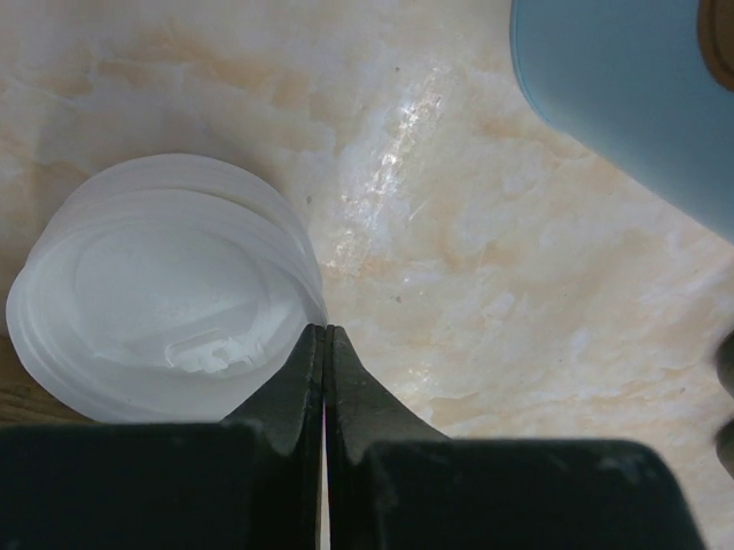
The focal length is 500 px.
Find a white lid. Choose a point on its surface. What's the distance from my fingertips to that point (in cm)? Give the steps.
Where the fingertips would meet: pixel (324, 339), depth ≈ 14.9 cm
White lid: pixel (163, 304), depth ≈ 16.7 cm
Forward = object depth - fingertip depth = 16.7 - 14.9 = 1.8 cm
Right of the fingertips ≈ -5.4 cm
Down from the fingertips ≈ -0.9 cm
Distance = sqrt(forward^2 + right^2 + down^2) = sqrt(1.8^2 + (-5.4)^2 + (-0.9)^2) = 5.8 cm
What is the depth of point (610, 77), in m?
0.120
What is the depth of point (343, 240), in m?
0.198
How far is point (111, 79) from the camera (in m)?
0.146
